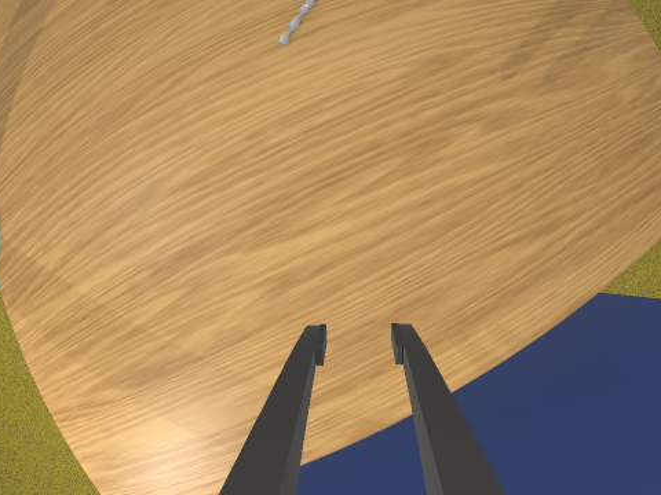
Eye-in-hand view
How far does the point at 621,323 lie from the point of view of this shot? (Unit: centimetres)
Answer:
About 45.3 cm
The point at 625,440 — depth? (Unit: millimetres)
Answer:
About 253 mm
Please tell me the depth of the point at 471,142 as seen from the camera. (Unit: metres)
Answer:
About 0.247 m
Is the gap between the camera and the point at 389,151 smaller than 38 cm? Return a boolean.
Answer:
True
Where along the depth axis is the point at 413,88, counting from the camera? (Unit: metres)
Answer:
About 0.249 m
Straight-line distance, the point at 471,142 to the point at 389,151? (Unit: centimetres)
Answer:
About 6.5 cm
